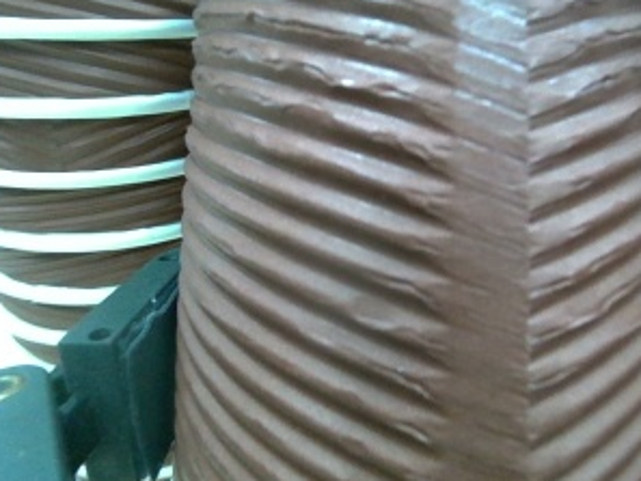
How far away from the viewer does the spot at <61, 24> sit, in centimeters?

9.2

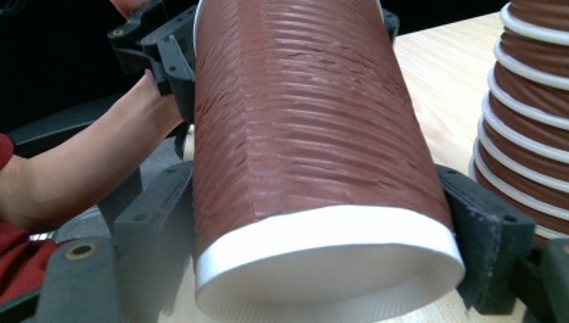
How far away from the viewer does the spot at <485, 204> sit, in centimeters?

7.2

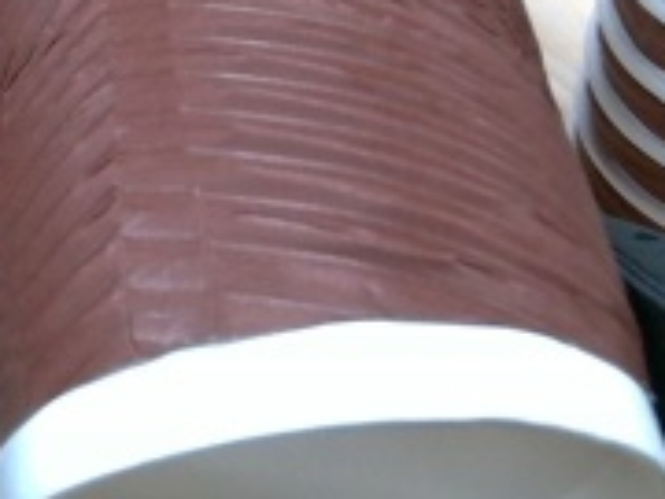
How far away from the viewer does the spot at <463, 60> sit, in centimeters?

7.1

